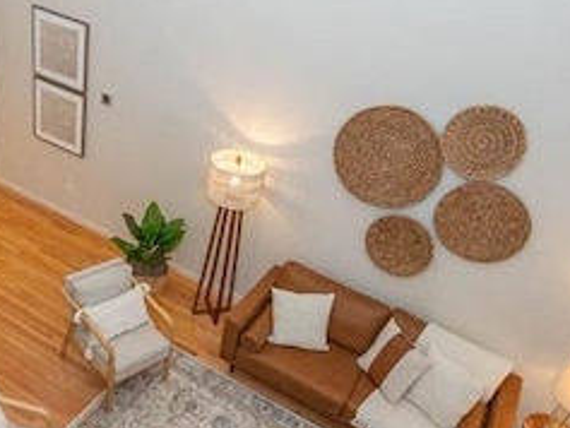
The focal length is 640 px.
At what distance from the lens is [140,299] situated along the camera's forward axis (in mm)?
4587

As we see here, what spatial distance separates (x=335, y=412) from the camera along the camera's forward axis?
4.41 metres

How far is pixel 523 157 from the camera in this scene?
4129 millimetres

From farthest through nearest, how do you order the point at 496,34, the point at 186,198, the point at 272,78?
the point at 186,198 → the point at 272,78 → the point at 496,34

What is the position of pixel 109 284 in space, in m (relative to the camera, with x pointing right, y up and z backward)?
(-1.31, -0.53, -4.58)

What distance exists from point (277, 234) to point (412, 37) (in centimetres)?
186

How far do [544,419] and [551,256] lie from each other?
1144 mm

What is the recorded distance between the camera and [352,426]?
4.48 metres

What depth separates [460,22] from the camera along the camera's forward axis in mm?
3997

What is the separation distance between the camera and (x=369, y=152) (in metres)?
4.50

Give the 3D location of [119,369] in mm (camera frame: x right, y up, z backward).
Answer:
(-1145, -1058, -4222)

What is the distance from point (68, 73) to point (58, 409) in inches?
112

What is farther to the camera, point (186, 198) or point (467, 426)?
point (186, 198)

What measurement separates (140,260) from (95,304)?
907 mm

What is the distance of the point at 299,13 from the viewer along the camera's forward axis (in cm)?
437

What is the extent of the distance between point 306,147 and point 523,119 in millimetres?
1458

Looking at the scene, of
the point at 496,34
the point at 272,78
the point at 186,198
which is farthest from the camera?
the point at 186,198

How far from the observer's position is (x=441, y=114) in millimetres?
4252

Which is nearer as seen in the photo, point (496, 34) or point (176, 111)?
point (496, 34)

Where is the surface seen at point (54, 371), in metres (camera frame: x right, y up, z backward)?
(-1.72, -1.16, -4.52)

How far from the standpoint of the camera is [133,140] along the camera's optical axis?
5447 mm

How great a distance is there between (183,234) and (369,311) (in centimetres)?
176

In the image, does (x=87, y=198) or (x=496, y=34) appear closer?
(x=496, y=34)
